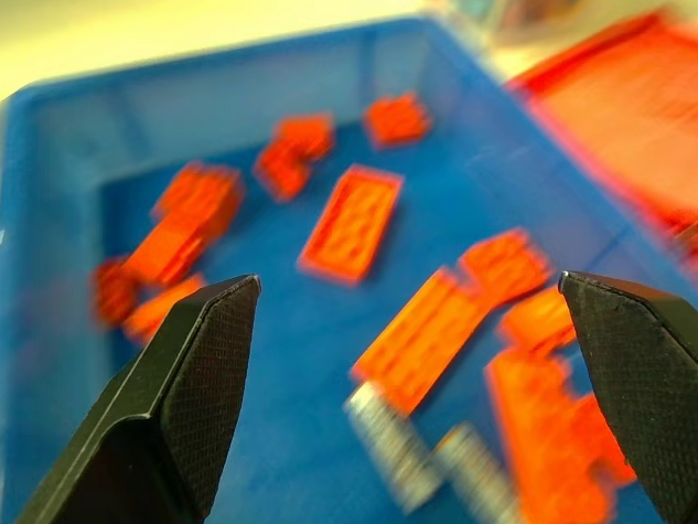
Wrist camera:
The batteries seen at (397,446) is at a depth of 17 centimetres.
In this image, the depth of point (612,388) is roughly 8 centimetres.
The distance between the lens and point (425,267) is 22 centimetres.
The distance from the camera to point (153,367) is 6 centimetres.
